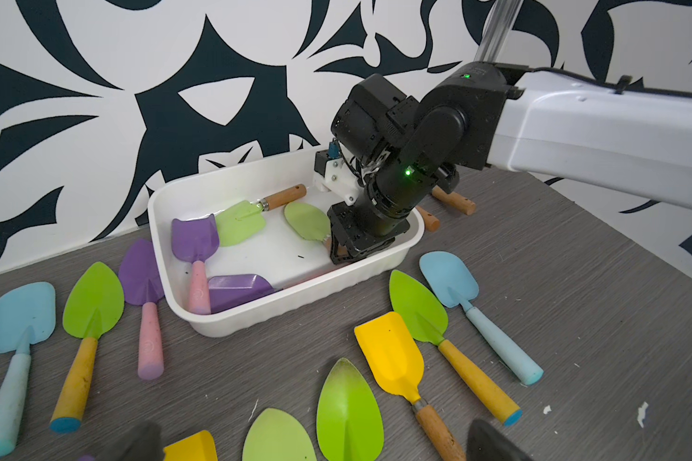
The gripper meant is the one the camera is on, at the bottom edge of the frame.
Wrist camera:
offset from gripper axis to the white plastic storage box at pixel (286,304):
Left by 2.4 cm; down by 12.6 cm.
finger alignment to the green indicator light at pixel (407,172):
Right by 9.7 cm; up by 2.4 cm.
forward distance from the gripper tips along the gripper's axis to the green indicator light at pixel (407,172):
24.5 cm.
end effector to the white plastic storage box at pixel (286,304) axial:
25.6 cm.
